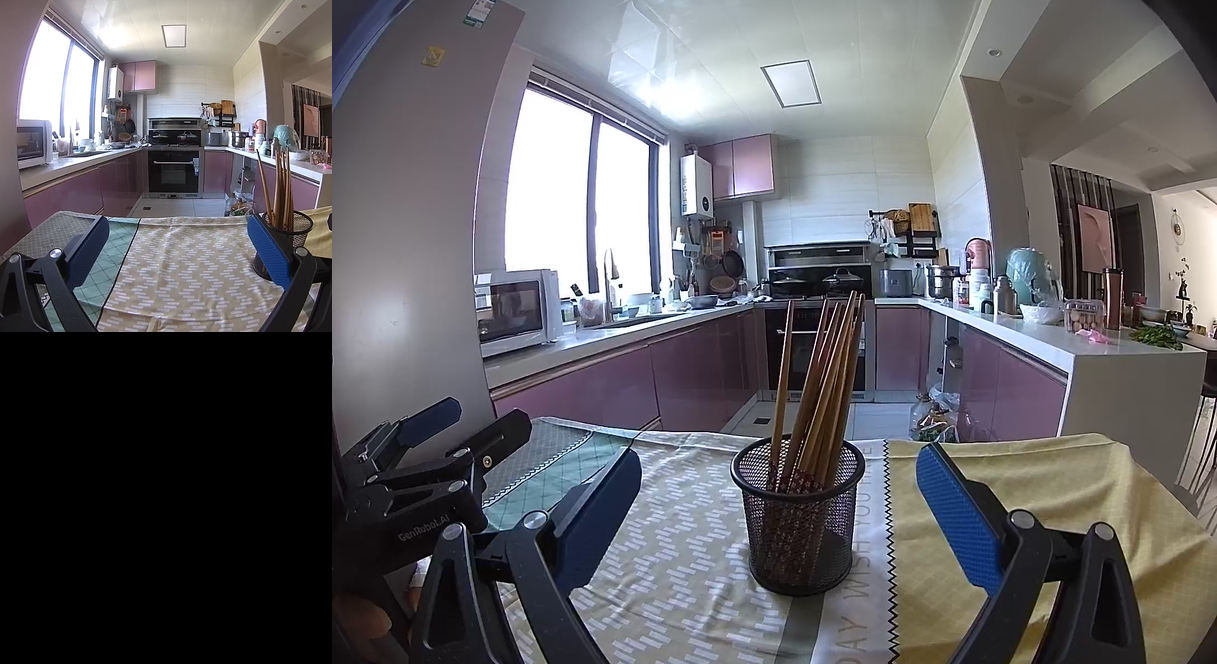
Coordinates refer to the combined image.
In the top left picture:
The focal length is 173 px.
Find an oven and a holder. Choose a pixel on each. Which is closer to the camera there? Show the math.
Oven: at (174, 174), depth: about 251.6 cm
Holder: at (293, 233), depth: about 18.2 cm
Compare the depths: 18.2 < 251.6
Answer: holder
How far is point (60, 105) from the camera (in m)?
1.434
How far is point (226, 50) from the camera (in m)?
2.064
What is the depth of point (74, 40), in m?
1.326
